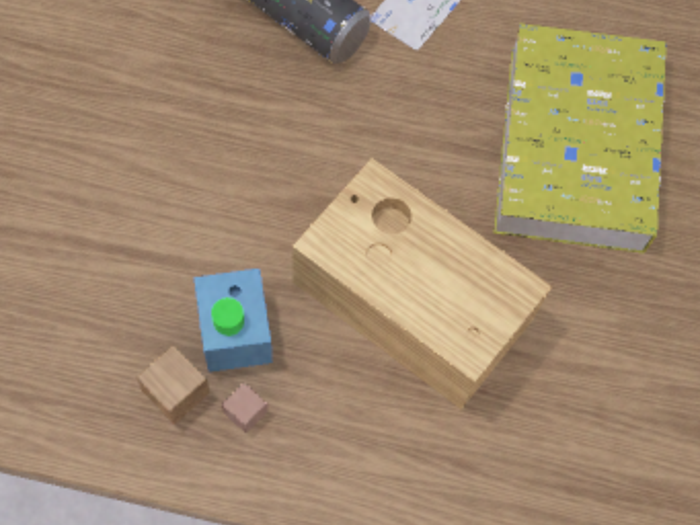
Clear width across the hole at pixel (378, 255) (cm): 2
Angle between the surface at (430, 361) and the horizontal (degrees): 89
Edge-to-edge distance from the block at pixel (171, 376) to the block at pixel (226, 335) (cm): 1
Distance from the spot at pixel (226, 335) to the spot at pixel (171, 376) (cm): 5
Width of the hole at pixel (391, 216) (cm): 3
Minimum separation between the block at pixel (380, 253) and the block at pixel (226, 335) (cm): 3
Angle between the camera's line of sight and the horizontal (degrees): 66
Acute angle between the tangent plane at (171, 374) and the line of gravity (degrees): 90
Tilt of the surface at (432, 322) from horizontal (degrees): 0
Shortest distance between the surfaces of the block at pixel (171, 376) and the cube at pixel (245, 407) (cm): 2
